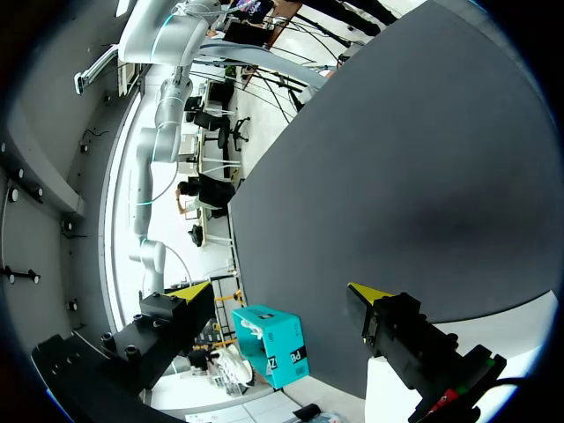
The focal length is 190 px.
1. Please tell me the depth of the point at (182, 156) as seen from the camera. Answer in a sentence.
Relative to the camera, the point at (182, 156) sits at a depth of 2.95 m.
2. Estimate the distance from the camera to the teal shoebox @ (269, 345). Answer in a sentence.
The camera is separated from the teal shoebox @ (269, 345) by 0.53 m.
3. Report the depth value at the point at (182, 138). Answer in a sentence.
From where the picture was taken, the point at (182, 138) is about 3.49 m away.
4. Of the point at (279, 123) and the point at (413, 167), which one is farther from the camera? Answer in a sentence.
In this photo, of the point at (413, 167) and the point at (279, 123), the more distant one is the point at (279, 123).
